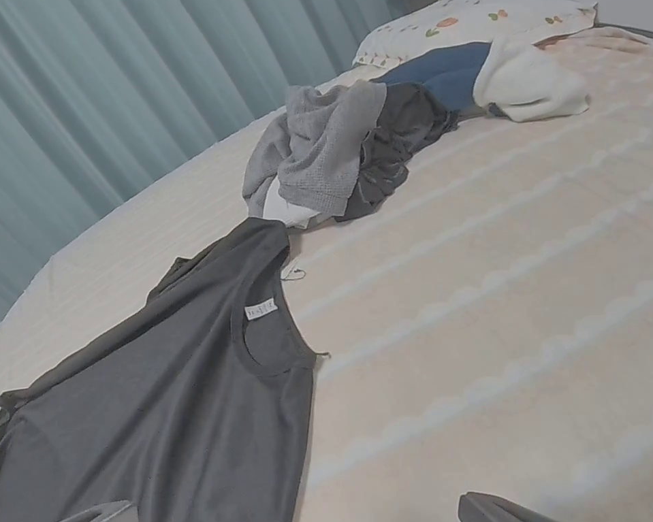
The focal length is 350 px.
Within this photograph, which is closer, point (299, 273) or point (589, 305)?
point (589, 305)

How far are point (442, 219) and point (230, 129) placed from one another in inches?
56.06

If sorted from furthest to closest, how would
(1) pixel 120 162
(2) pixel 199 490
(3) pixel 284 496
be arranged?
1. (1) pixel 120 162
2. (2) pixel 199 490
3. (3) pixel 284 496

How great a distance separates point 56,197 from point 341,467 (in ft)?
6.490

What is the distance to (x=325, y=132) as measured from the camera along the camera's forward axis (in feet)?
1.347

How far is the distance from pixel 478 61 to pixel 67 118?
1694 millimetres

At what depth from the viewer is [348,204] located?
1.352 ft

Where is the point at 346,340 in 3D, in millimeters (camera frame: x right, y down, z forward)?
(17, 64, 281)

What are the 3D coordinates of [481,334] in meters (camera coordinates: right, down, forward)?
(0.109, 0.048, 0.235)

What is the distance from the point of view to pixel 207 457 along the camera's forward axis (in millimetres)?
232

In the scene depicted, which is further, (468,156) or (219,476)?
(468,156)

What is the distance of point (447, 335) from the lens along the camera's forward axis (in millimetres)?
246

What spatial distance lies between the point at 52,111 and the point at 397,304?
1812 millimetres

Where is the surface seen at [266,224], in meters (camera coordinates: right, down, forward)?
(-0.071, -0.044, 0.424)

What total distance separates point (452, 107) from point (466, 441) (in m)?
0.458

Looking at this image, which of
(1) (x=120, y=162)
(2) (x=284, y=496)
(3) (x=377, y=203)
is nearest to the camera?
(2) (x=284, y=496)

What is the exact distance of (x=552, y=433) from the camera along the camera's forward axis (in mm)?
163

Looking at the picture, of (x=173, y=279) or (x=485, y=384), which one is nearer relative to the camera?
(x=485, y=384)

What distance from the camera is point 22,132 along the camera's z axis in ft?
4.307

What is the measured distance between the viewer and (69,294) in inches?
29.37

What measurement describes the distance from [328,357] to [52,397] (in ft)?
1.432

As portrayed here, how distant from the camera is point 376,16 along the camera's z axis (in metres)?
1.457

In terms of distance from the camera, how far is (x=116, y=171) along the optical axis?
1536mm
